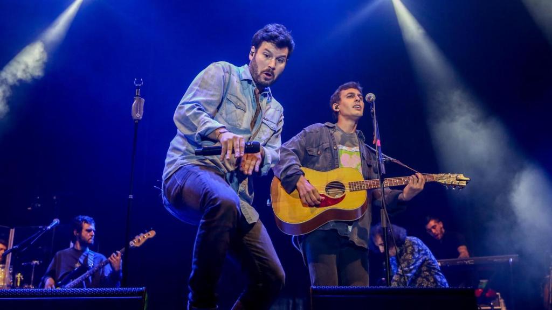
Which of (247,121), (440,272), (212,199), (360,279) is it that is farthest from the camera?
(440,272)

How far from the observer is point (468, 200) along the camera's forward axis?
361 inches

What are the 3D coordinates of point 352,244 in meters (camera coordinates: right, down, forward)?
(0.75, 0.88, 4.29)

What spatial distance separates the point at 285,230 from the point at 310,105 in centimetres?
409

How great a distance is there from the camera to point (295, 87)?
8070mm

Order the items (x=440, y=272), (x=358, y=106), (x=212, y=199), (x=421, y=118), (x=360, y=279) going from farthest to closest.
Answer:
(x=421, y=118) > (x=440, y=272) > (x=358, y=106) > (x=360, y=279) > (x=212, y=199)

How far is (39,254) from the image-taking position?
8.45 meters

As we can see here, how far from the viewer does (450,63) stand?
27.5 feet

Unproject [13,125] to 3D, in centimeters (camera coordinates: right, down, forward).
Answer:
(-469, -53, 785)

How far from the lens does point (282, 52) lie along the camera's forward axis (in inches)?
142

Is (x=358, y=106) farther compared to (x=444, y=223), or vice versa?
(x=444, y=223)

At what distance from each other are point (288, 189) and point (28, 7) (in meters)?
5.96

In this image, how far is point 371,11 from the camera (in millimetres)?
8070

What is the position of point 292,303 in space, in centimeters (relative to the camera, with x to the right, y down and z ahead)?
(27, 242, 715)

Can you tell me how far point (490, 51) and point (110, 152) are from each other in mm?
7329

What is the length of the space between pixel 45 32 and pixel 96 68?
1.01 metres

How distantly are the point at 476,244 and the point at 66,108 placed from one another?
852 cm

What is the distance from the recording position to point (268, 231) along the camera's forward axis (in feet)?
24.6

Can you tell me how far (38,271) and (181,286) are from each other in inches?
121

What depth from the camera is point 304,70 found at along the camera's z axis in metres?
8.11

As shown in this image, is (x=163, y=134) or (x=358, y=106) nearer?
(x=358, y=106)

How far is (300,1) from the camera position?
7.90m

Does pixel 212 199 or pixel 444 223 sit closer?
pixel 212 199
